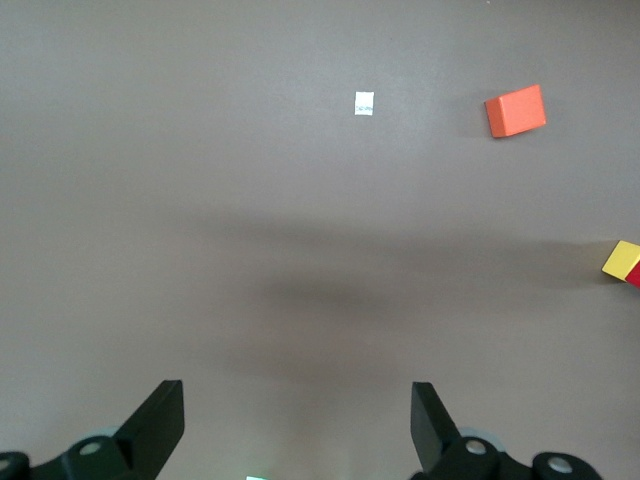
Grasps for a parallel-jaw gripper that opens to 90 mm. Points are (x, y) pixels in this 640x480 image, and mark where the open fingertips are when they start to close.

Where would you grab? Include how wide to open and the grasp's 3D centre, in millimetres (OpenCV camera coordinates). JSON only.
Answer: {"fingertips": [[485, 93], [538, 131]], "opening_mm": 87, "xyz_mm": [246, -171, 499]}

